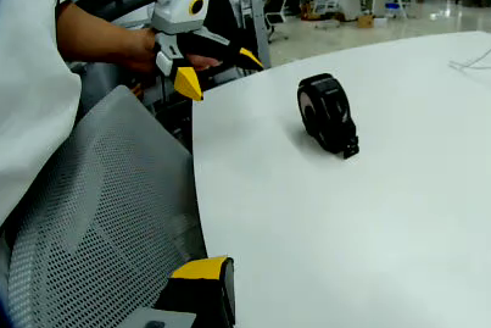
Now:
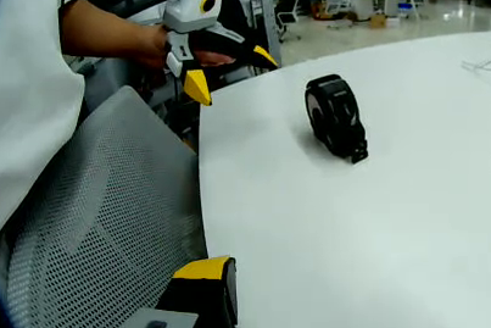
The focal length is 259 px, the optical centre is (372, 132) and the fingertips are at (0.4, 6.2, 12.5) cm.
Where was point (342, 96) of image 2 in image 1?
[334, 94]
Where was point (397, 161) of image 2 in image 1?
[390, 158]
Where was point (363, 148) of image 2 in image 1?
[354, 144]
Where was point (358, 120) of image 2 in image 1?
[349, 117]
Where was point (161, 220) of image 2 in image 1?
[156, 218]
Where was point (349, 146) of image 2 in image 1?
[340, 143]
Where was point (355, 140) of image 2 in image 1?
[346, 137]
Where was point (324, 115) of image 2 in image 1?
[317, 112]
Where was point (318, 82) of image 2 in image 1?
[310, 80]
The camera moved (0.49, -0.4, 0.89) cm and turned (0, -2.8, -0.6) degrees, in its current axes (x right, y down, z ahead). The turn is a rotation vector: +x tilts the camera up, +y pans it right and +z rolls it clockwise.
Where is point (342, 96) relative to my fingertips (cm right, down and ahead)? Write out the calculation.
Match in image 1: (334, 94)
Lens distortion: small
With the camera's turn undone = (334, 94) rotated by (0, 2.8, 0.6) degrees = (347, 94)
Disparity in x = 347 - 342 = 5 px, too small to triangulate
Depth ≈ 29.8 cm
Right of the camera = (x - centre x) × depth / focal length = (342 - 372) × 29.8 / 259 = -3.5 cm
Down from the camera = (y - centre y) × depth / focal length = (96 - 132) × 29.8 / 259 = -4.1 cm
From the fingertips = (right, down, depth) - fingertips = (-3.5, -4.1, 29.8) - (0.4, 6.2, 12.5) = (-3.9, -10.3, 17.3) cm
Is that point where the fingertips would close? no
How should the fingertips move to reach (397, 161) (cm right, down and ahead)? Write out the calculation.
Match in image 1: (390, 158)
Lens distortion: small
With the camera's turn undone = (390, 158) rotated by (0, 2.8, 0.6) degrees = (402, 158)
Disparity in x = 402 - 397 = 5 px, too small to triangulate
Depth ≈ 28.7 cm
Right of the camera = (x - centre x) × depth / focal length = (397 - 372) × 28.7 / 259 = 2.8 cm
Down from the camera = (y - centre y) × depth / focal length = (161 - 132) × 28.7 / 259 = 3.2 cm
From the fingertips = (right, down, depth) - fingertips = (2.8, 3.2, 28.7) - (0.4, 6.2, 12.5) = (2.4, -3.0, 16.2) cm
Is that point where the fingertips would close? no
